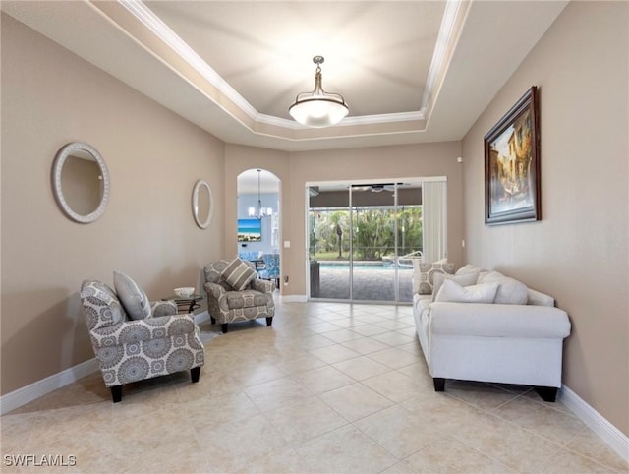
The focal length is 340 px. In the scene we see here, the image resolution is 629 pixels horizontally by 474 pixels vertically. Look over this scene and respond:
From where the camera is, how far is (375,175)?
246 inches

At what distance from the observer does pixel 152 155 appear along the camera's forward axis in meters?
4.13

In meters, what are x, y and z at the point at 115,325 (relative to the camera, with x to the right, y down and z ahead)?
(-1.56, 0.69, 2.63)

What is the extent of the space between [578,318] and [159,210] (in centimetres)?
434

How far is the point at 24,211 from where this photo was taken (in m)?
2.64

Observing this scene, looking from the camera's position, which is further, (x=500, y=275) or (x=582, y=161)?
(x=500, y=275)

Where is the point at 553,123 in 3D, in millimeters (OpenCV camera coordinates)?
(1905, -904, 2684)

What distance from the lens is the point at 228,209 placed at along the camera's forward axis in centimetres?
599

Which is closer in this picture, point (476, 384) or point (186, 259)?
point (476, 384)

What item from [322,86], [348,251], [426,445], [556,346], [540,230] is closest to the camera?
[426,445]

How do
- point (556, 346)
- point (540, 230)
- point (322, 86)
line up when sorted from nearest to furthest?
point (556, 346) < point (540, 230) < point (322, 86)

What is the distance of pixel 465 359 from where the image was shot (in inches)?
105

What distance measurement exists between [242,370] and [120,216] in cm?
207

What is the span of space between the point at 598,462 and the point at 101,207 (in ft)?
14.0

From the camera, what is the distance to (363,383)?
295cm

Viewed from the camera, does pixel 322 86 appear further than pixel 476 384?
Yes

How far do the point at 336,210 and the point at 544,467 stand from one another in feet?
17.0

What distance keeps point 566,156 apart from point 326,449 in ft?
8.70

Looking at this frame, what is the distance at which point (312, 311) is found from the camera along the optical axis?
5.80 meters

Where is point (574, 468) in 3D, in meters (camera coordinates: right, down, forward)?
(1.42, 1.27, 1.84)

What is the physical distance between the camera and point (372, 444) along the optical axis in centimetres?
208

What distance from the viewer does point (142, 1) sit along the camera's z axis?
110 inches

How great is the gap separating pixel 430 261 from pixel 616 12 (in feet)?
14.7
